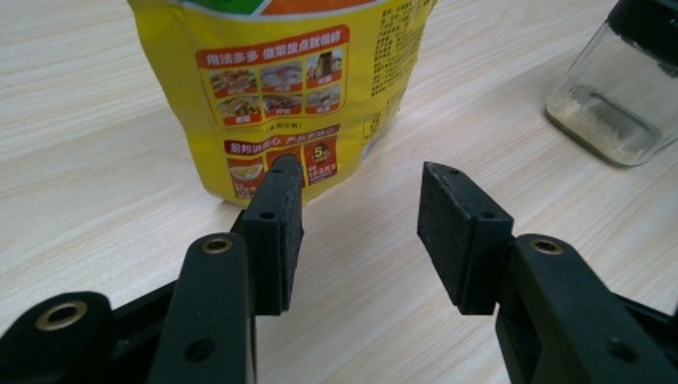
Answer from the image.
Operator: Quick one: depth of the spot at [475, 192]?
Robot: Approximately 9.1 centimeters.
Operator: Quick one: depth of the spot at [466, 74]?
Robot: Approximately 26.8 centimeters.
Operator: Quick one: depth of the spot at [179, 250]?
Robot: Approximately 16.8 centimeters.
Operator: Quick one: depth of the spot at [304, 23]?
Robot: Approximately 10.9 centimeters.
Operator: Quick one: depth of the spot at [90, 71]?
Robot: Approximately 23.3 centimeters.
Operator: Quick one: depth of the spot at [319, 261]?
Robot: Approximately 17.1 centimeters.
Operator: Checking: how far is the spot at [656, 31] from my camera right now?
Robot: Approximately 17.6 centimeters.
